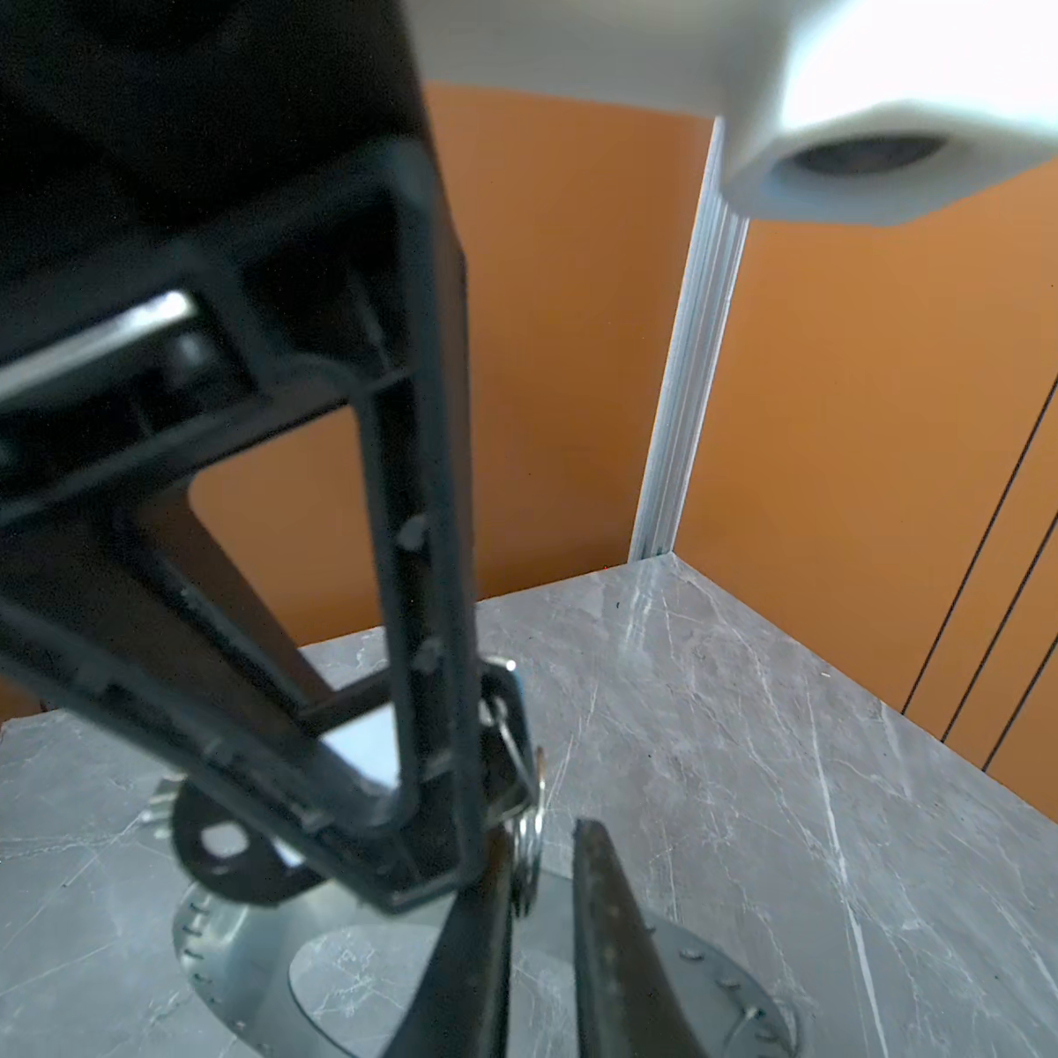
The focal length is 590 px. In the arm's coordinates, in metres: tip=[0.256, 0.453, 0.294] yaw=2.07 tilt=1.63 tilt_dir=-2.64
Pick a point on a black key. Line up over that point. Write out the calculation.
Black key: pixel (206, 857)
Spot straight below the gripper: (534, 850)
Offset right in the picture ≈ -0.044 m
Offset up in the picture ≈ -0.010 m
Picture right, in the arm's axes = (cos(yaw), sin(yaw)) = (cos(2.07), sin(2.07)) = (-0.479, 0.878)
Picture up, in the arm's axes = (-sin(yaw), cos(yaw)) = (-0.878, -0.479)
Move = offset right * picture right + offset up * picture up = -0.044 * (-0.479, 0.878) + (-0.010) * (-0.878, -0.479) = (0.030, -0.034) m
Goal = tip + move = (0.256, 0.453) + (0.030, -0.034) = (0.286, 0.419) m
Length of the move = sqrt(0.030^2 + (-0.034)^2) = 0.045 m
Lined up before moving (within 0.02 m)? 0.045 >= 0.02, so no
